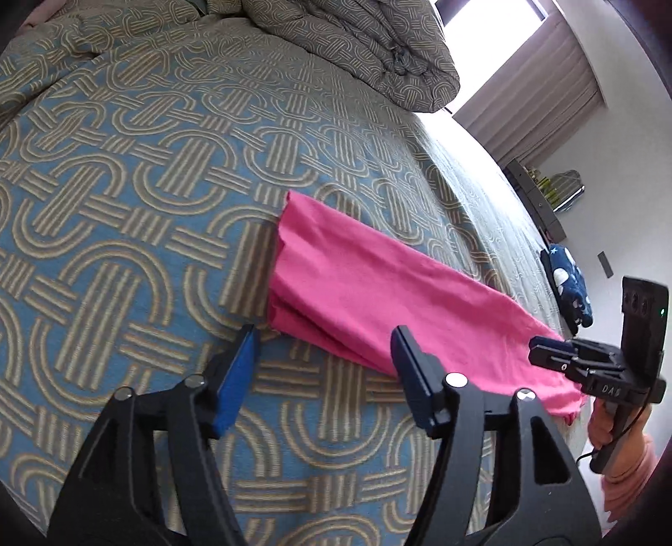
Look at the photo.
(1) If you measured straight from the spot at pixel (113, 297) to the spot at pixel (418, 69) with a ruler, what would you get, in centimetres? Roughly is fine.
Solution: 72 cm
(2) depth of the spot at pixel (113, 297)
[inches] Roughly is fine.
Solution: 3 in
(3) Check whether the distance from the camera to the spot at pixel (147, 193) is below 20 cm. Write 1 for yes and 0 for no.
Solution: 1
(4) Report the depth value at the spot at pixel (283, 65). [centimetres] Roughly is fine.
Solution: 32 cm
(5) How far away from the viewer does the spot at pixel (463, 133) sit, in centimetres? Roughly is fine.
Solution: 104 cm
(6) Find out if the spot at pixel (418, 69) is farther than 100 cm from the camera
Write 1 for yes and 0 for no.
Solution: 0
